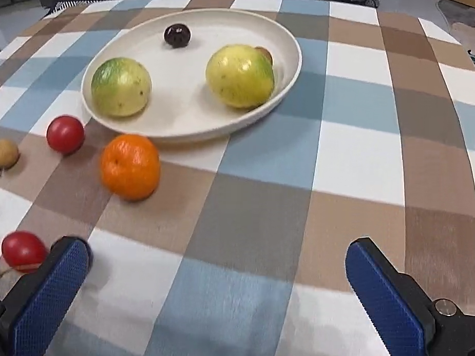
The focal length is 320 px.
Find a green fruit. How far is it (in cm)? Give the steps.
Position in the image: (237, 73)
Opposite edges: (206, 76), (273, 76)
Apparent span = 273 - 206 = 67 px
Physical span: about 4.9 cm
Distance = focal length * physical span / apparent span = 320 * 4.9 / 67 = 23.4 cm
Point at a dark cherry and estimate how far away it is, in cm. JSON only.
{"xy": [177, 36], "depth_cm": 30.7}
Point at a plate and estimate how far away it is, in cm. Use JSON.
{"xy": [183, 110], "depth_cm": 25.5}
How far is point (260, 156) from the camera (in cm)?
21.9
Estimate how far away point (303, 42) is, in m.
0.311
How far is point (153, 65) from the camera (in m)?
0.306
